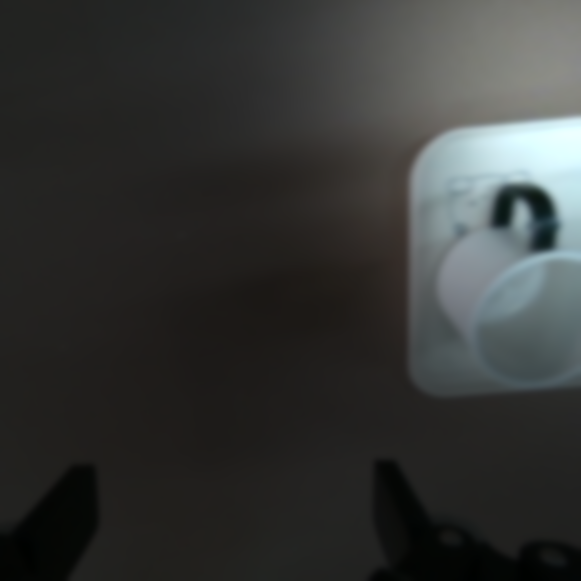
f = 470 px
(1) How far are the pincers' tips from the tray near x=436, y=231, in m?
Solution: 0.258 m
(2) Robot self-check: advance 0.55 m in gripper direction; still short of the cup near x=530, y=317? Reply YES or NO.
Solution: NO
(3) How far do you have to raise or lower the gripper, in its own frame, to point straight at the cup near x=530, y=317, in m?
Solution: Up: 0.025 m
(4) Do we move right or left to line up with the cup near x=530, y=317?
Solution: Right
